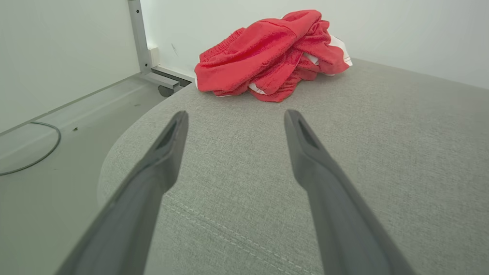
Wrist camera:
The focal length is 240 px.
[request] What's the depth to the pale panel located at (21, 24)? (in millimeters)
[reply] 638 millimeters
[request] What's the depth to the garment located at (272, 54)? (in millimeters)
[reply] 319 millimeters
[request] Quick check: width of the garment located at (272, 54)? (in millimeters)
[reply] 122 millimeters
[request] Give an estimate of the overall length of the garment located at (272, 54). (in millimeters)
[reply] 219 millimeters
